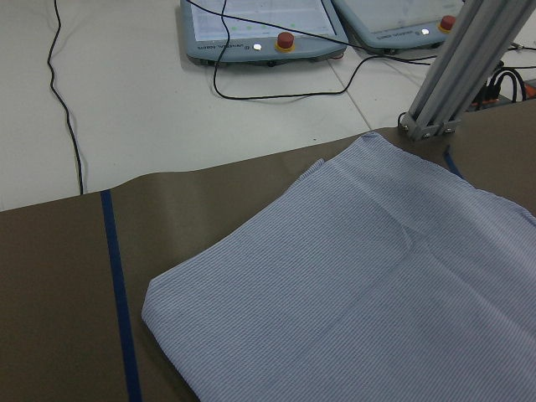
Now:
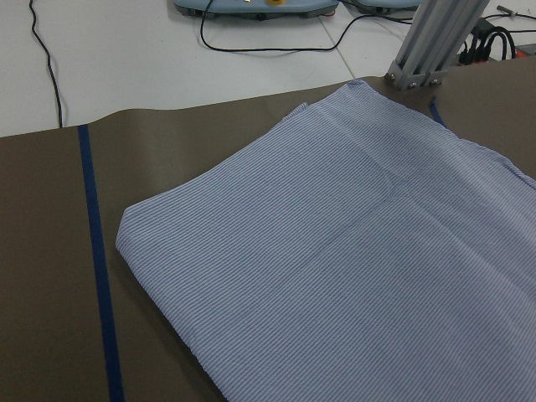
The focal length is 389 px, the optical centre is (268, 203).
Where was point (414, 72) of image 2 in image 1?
[428, 124]
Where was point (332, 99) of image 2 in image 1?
[348, 153]
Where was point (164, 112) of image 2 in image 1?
[184, 174]
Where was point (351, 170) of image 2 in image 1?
[369, 226]
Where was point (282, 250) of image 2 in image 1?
[305, 315]
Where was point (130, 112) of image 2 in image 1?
[151, 176]
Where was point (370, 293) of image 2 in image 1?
[395, 358]
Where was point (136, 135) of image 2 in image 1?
[157, 199]
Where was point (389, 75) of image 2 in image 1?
[402, 126]
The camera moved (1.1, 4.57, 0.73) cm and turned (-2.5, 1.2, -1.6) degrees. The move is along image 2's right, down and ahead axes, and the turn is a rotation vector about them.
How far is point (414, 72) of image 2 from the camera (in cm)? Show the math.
Same point in image 1: (428, 124)
Lens distortion: small
Corrected for the turn = (428, 124) rotated by (2.5, -1.2, 1.6) degrees = (422, 111)
Disparity in y = 111 - 72 = 39 px
Pixels from centre = 111 - 203 = -92 px
Depth = (focal length * move down - pixels from centre * move ahead) / disparity = (389 * 4.57 - (-92) * 0.73) / 39 = (1777.73 - (-67.16)) / 39 = 1844.89 / 39 = 47.3 cm
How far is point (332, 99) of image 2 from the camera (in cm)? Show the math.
Same point in image 1: (348, 153)
Lens distortion: small
Corrected for the turn = (348, 153) rotated by (2.5, -1.2, 1.6) degrees = (342, 138)
Disparity in y = 138 - 99 = 39 px
Pixels from centre = 138 - 203 = -65 px
Depth = (focal length * move down - pixels from centre * move ahead) / disparity = (389 * 4.57 - (-65) * 0.73) / 39 = (1777.73 - (-47.45)) / 39 = 1825.18 / 39 = 46.8 cm
